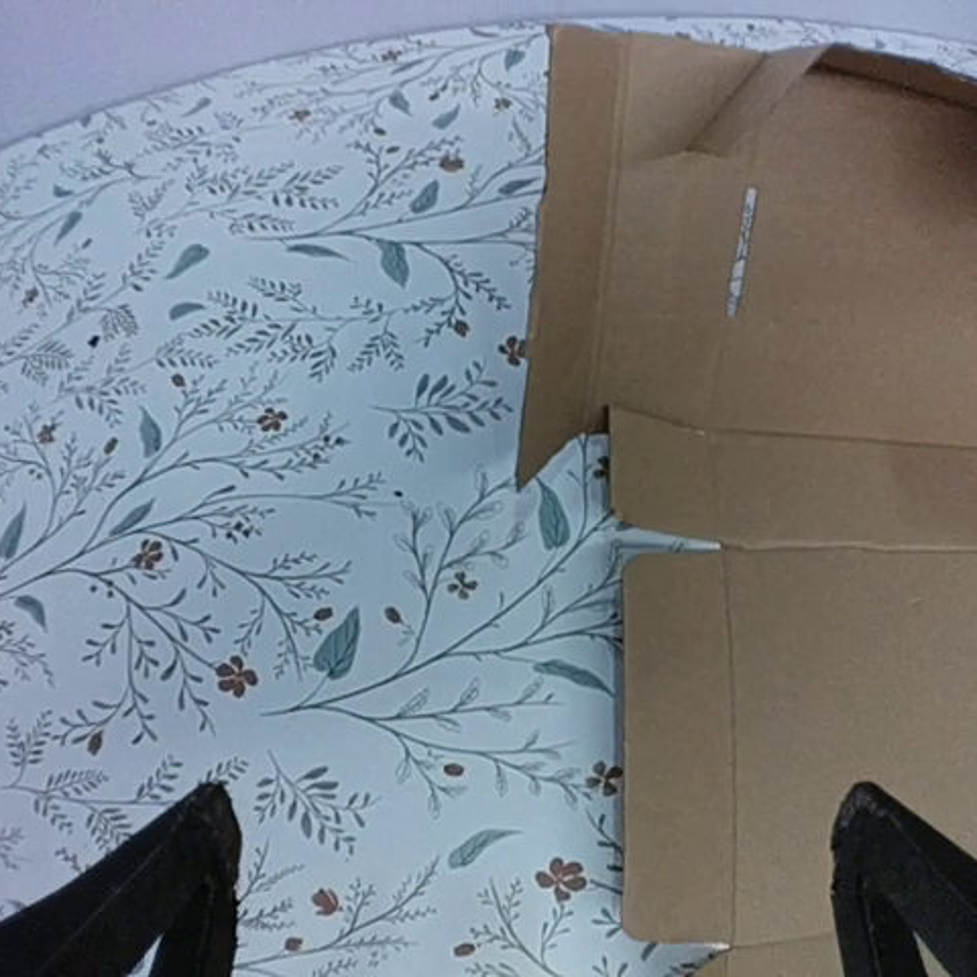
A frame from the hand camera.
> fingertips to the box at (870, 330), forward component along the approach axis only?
about 234 millimetres
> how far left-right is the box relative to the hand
right 155 millimetres
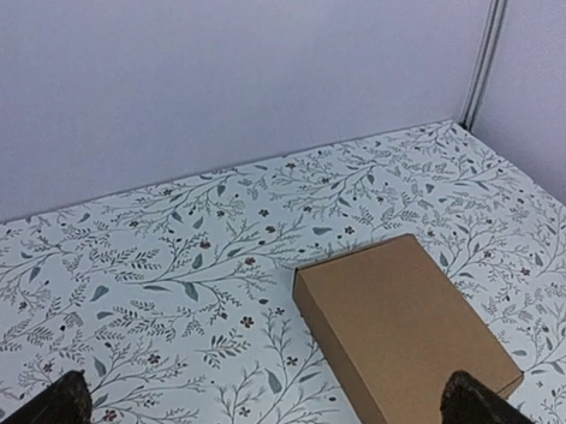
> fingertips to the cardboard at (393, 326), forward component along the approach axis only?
about 271 millimetres
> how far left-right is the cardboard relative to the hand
right 146 millimetres
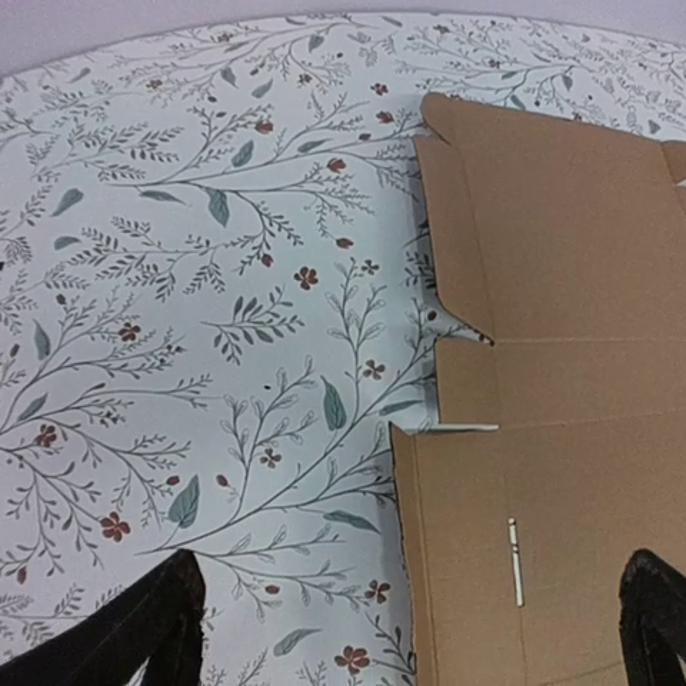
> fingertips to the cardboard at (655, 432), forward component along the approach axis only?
about 218 millimetres
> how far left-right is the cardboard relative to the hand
right 189 millimetres
